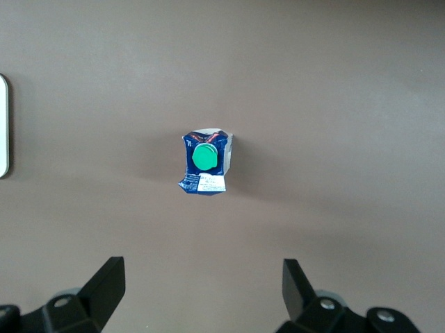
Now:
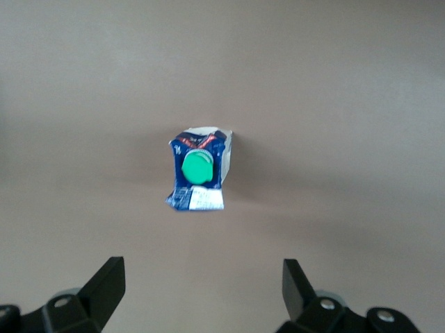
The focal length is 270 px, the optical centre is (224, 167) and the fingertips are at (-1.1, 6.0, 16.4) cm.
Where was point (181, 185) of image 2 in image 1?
[191, 172]
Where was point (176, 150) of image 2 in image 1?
[188, 143]
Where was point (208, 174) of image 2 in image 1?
[213, 162]
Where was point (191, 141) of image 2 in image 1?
[199, 138]
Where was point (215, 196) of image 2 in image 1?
[218, 181]
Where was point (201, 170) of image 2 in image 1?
[207, 159]
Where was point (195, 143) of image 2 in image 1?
[202, 139]
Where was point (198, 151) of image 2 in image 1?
[205, 144]
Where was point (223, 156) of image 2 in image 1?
[225, 152]
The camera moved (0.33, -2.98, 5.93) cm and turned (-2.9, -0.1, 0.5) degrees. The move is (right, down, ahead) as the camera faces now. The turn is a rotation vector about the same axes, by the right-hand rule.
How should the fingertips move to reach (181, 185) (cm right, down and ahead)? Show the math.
In image 1: (191, 172)
Lens distortion: small
With the camera's turn undone = (191, 172) rotated by (2.9, 0.1, -0.5) degrees = (191, 159)
Shift in y = 159 - 185 = -26 px
Pixels from centre = 159 - 167 = -8 px
Depth = (focal length × move down - pixels from centre × move ahead) / shift = (270 × (-2.98) - (-8) × 5.93) / (-26) = (-804.6 - (-47.44)) / (-26) = -757.16 / (-26) = 29.1 cm
Right of the camera = (x - centre x) × depth / focal length = (181 - 224) × 29.1 / 270 = -4.6 cm
Down from the camera = (y - centre y) × depth / focal length = (185 - 167) × 29.1 / 270 = 1.9 cm
From the fingertips = (right, down, depth) - fingertips = (-4.6, 1.9, 29.1) - (-1.1, 6.0, 16.4) = (-3.5, -4.1, 12.7) cm
Between the fingers? no
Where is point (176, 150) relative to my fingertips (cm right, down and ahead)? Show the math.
In image 1: (188, 143)
Lens distortion: small
With the camera's turn undone = (188, 143) rotated by (2.9, 0.1, -0.5) degrees = (188, 129)
Shift in y = 129 - 150 = -21 px
Pixels from centre = 129 - 167 = -38 px
Depth = (focal length × move down - pixels from centre × move ahead) / shift = (270 × (-2.98) - (-38) × 5.93) / (-21) = (-804.6 - (-225.34)) / (-21) = -579.26 / (-21) = 27.6 cm
Right of the camera = (x - centre x) × depth / focal length = (176 - 224) × 27.6 / 270 = -4.9 cm
Down from the camera = (y - centre y) × depth / focal length = (150 - 167) × 27.6 / 270 = -1.7 cm
From the fingertips = (right, down, depth) - fingertips = (-4.9, -1.7, 27.6) - (-1.1, 6.0, 16.4) = (-3.8, -7.7, 11.2) cm
Between the fingers? no
